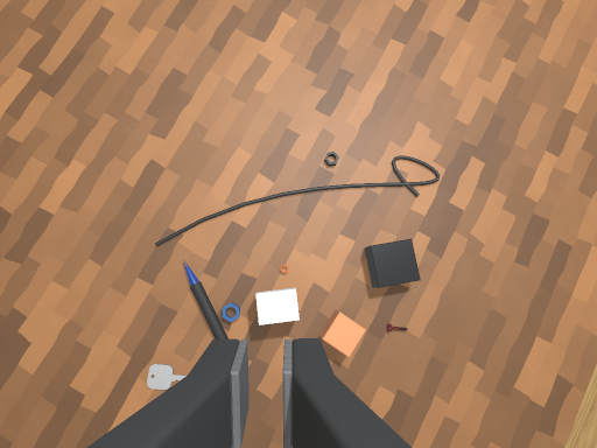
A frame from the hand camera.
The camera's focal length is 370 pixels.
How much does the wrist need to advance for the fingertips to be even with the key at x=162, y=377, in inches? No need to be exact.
approximately 12 in

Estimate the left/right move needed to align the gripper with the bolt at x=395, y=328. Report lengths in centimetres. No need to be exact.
13 cm right

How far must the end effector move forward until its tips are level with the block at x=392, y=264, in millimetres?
approximately 313 mm

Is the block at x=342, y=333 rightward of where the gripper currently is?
yep

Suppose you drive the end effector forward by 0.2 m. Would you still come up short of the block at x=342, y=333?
yep

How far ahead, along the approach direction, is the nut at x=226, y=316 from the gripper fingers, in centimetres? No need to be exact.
approximately 31 cm

